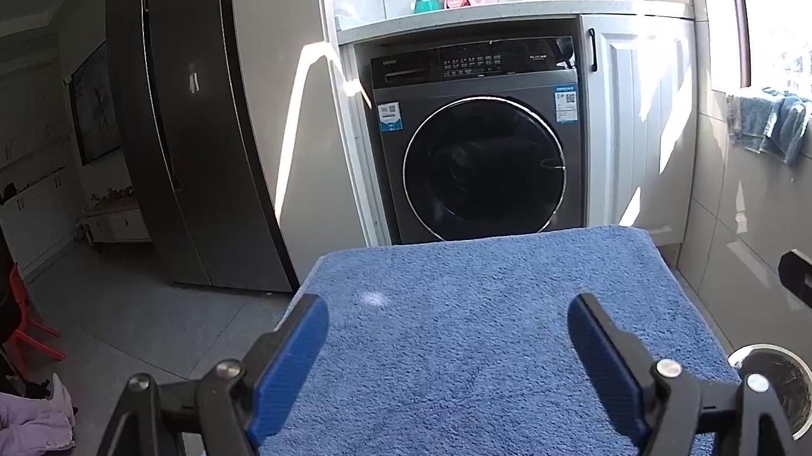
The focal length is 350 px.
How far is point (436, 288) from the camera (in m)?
0.50
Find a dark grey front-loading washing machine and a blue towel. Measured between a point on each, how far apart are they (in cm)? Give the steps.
Dark grey front-loading washing machine: at (480, 124), depth: about 95.4 cm
Blue towel: at (448, 414), depth: about 30.3 cm
Gap in the image plane: about 43.5 cm
Depth gap = 95.4 - 30.3 = 65.1 cm
Distance = sqrt(gap in the image plane^2 + depth gap^2) = sqrt(43.5^2 + 65.1^2) = 78.3 cm
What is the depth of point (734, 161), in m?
0.74
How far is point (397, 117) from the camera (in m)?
0.99
